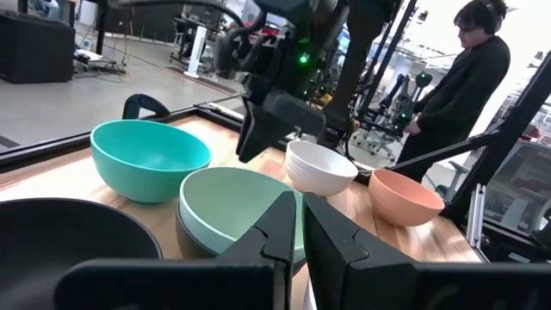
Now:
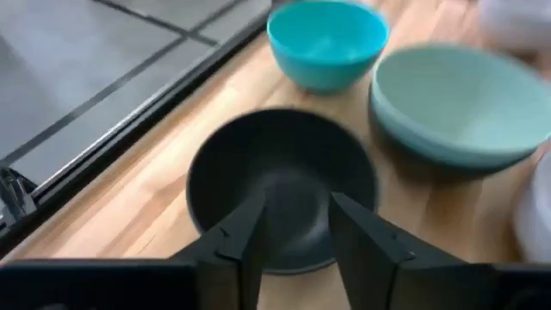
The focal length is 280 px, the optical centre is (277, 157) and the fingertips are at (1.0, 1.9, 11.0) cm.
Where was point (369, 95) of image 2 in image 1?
[178, 203]
